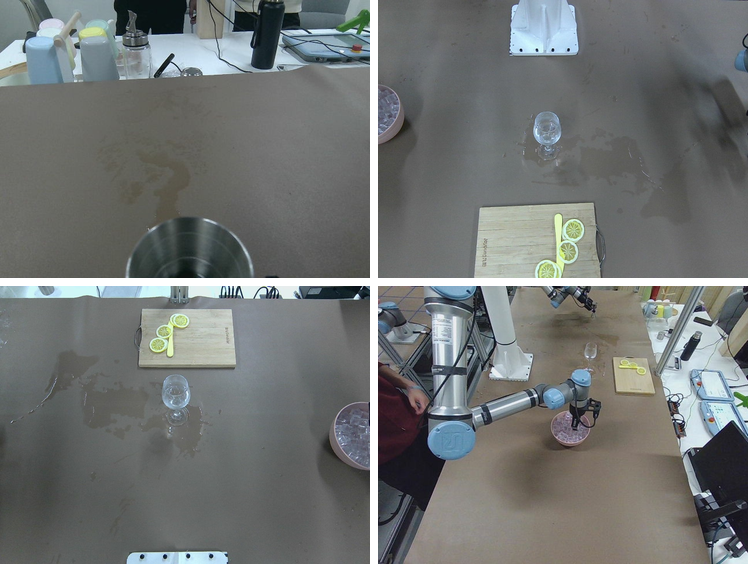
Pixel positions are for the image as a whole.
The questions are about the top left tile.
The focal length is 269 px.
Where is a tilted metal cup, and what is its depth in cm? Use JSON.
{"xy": [191, 249], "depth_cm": 19.8}
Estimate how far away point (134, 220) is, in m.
0.26
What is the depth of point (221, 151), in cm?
34.4
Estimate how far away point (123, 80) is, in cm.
50.9
